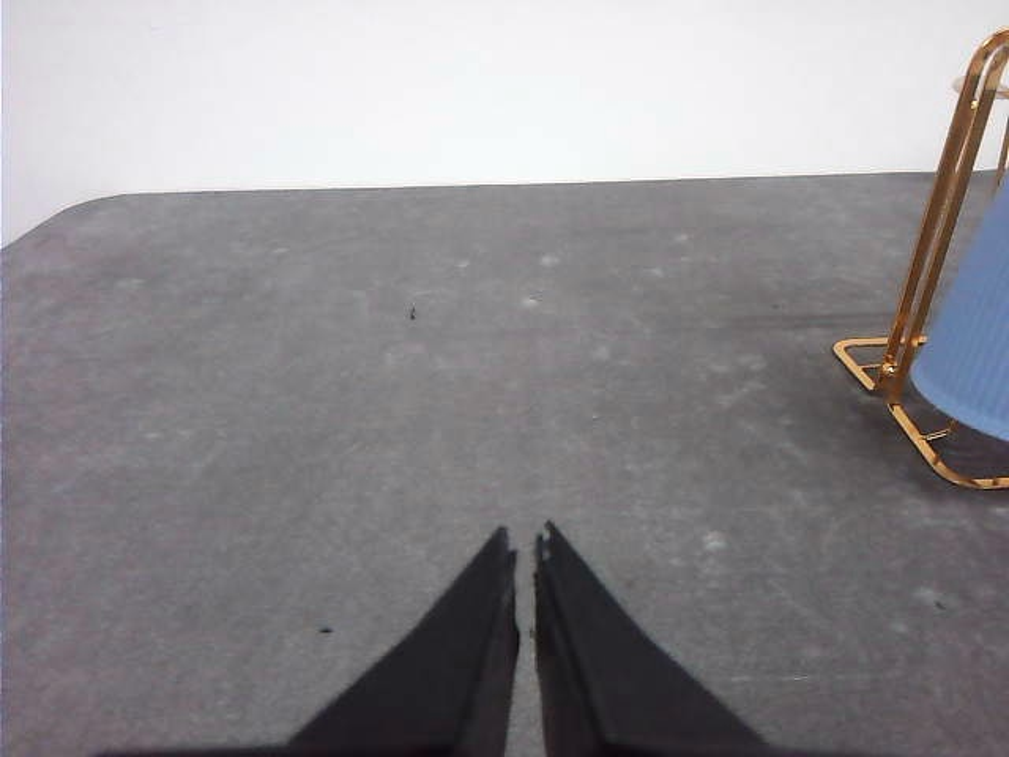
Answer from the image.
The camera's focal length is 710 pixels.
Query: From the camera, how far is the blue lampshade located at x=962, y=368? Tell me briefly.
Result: That's 11.2 inches.
